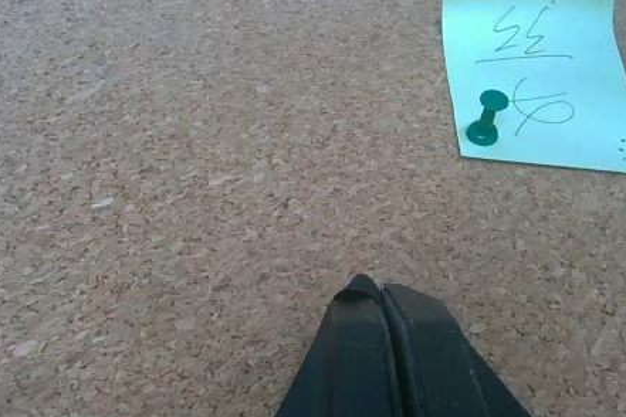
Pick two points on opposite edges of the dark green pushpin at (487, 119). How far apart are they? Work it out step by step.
Actual size: about 1.4 cm
Opposite edges: (478, 143), (499, 91)
Size in the image = sqrt((499 - 478)^2 + (143 - 91)^2) = 56 px
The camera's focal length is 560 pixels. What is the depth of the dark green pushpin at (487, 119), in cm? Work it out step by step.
Depth = focal length * actual size / size in the image = 560 * 1.4 / 56 = 14.0 cm
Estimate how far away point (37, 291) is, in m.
0.106
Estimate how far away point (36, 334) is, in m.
0.100
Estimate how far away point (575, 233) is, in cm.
12.4
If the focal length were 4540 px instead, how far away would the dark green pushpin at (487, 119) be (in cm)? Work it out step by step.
Depth = focal length * actual size / size in the image = 4540 * 1.4 / 56 = 113.5 cm
